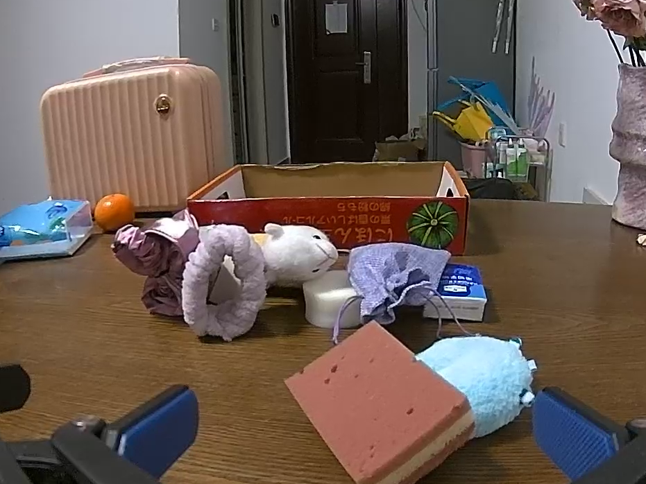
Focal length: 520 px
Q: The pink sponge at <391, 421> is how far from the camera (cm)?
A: 25.3 centimeters
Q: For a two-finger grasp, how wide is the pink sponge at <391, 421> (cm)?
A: 6.7 centimeters
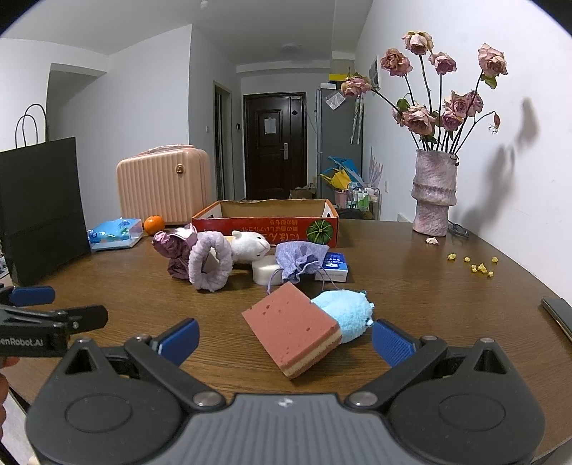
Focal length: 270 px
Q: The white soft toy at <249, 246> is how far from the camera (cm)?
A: 40.6 centimeters
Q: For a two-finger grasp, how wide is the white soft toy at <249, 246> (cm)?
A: 6.0 centimeters
